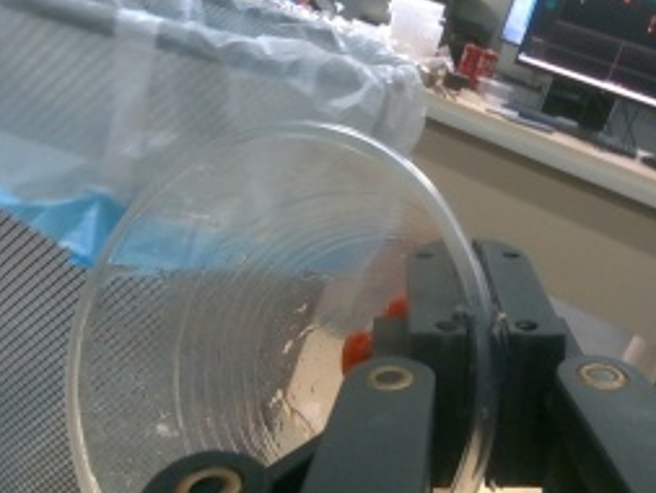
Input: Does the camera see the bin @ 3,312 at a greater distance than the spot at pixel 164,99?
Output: Yes
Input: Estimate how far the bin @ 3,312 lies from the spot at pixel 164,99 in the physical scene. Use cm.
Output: 11.9cm
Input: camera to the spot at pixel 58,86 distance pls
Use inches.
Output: 7.1in
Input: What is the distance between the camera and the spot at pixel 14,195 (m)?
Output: 0.179m
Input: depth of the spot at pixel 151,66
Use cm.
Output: 17.6cm
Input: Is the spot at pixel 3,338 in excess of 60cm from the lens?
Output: No
